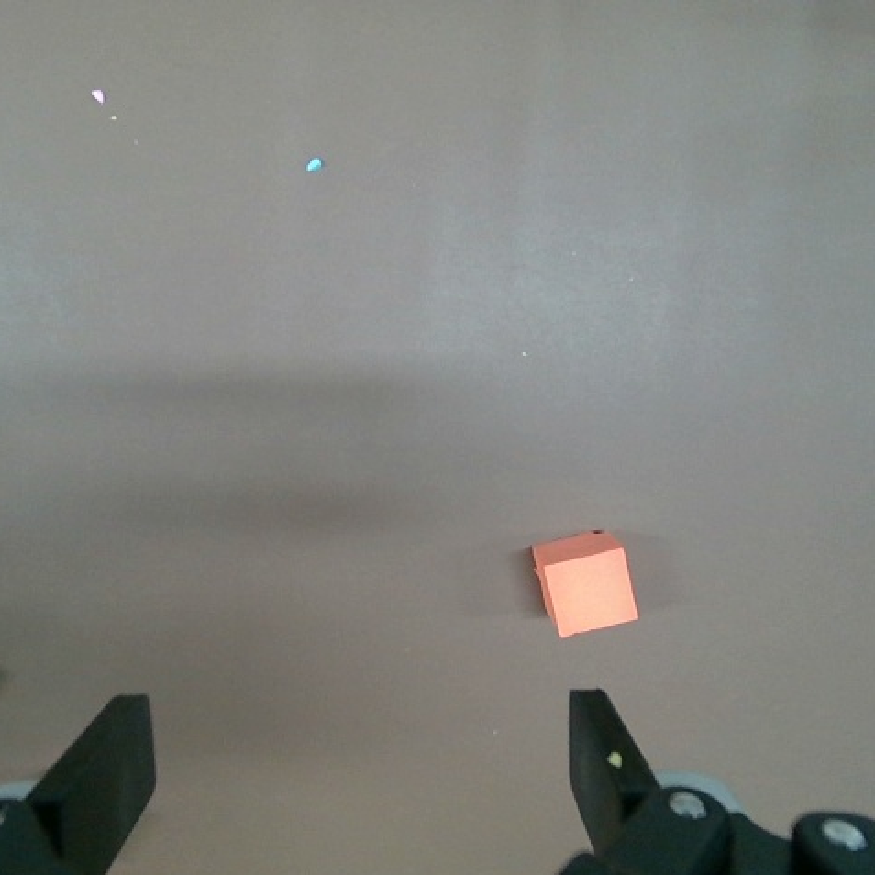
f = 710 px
Along the gripper's forward direction, how far do the fingertips have left to the orange block (centimeters)? Answer: 36.5
Where is the orange block left-right relative to the gripper fingers, and how far (centimeters)? Positive means right. Answer: +14.5
